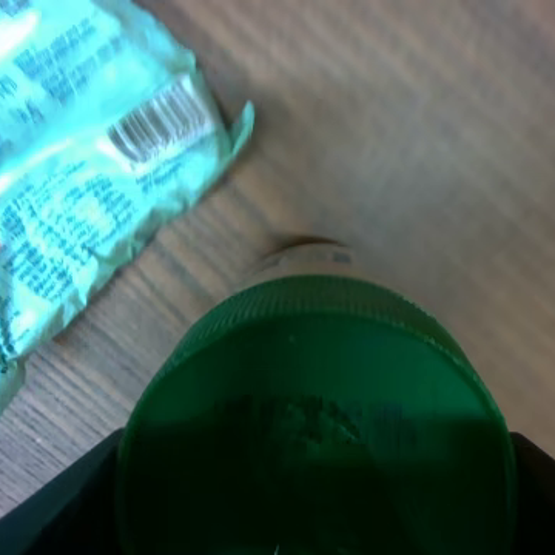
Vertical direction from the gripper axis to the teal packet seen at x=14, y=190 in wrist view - Up.
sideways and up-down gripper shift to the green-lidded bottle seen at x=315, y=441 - Left by 0.1 inches and up by 0.8 inches.
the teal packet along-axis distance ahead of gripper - 2.1 inches.
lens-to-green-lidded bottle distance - 2.8 inches.
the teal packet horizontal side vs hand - Left.
